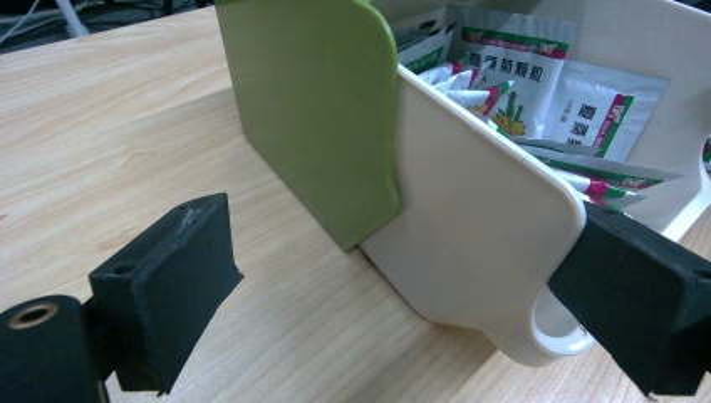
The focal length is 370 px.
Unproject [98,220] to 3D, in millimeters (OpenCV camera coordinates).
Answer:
(-145, 11, 203)

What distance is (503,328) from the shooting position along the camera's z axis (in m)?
0.11

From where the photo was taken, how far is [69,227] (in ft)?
0.65

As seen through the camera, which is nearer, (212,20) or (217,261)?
(217,261)

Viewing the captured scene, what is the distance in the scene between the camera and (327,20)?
0.380 feet

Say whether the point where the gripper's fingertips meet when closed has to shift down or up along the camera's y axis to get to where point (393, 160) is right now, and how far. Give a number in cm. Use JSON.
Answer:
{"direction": "up", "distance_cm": 2.1}

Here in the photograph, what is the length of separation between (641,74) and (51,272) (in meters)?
0.29

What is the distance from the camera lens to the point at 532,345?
0.10 metres

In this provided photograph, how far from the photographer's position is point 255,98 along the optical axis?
201 millimetres

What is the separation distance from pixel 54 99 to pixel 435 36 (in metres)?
0.28

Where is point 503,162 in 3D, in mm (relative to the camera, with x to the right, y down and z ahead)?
(32, -9, 78)

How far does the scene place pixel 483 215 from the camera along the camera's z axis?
90 millimetres

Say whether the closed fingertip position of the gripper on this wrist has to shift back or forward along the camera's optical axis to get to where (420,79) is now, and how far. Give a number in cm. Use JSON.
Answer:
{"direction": "back", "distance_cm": 2.2}

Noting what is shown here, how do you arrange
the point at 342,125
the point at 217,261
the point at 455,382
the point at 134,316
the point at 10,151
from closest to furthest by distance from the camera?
the point at 134,316 < the point at 217,261 < the point at 342,125 < the point at 455,382 < the point at 10,151

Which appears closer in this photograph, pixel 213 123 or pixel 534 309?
pixel 534 309

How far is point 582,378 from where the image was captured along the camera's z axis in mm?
163

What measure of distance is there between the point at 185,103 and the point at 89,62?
10.6 cm

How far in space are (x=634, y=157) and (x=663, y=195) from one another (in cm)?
2.2

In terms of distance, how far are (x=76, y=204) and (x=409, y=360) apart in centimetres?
20.5

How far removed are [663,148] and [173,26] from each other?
1.296 feet

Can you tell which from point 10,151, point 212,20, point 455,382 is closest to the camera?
point 455,382

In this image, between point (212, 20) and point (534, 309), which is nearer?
point (534, 309)

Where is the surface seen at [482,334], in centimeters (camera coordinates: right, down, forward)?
(6.0, 6.3, 17.3)

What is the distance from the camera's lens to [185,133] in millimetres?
253

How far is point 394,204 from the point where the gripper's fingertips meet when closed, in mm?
15

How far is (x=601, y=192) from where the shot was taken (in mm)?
154

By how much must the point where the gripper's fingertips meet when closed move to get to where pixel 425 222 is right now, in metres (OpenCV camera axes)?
(0.013, -0.001, 0.005)
